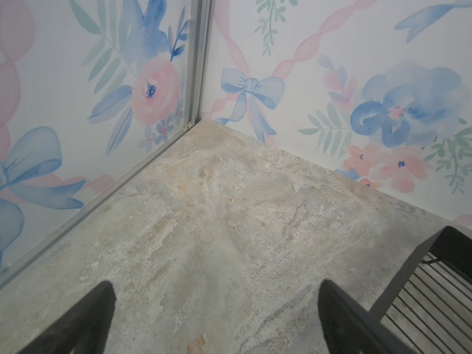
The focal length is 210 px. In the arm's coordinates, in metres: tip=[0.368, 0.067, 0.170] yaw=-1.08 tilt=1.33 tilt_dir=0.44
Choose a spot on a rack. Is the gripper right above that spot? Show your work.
Rack: pixel (454, 248)
Where the gripper would land: below the picture
Error right in the picture ≈ 0.382 m
Error up in the picture ≈ 0.123 m
Picture right, in the arm's axes = (cos(yaw), sin(yaw)) = (cos(-1.08), sin(-1.08)) = (0.471, -0.882)
Picture up, in the arm's axes = (-sin(yaw), cos(yaw)) = (0.882, 0.471)
Move = error right × picture right + error up × picture up = 0.382 × (0.471, -0.882) + 0.123 × (0.882, 0.471) = (0.288, -0.279) m
Target = tip + move = (0.368, 0.067) + (0.288, -0.279) = (0.656, -0.212) m
Length of the move = √(0.288² + (-0.279)²) = 0.401 m
Lined up (within 0.02 m)? 0.401 ≥ 0.02, so no
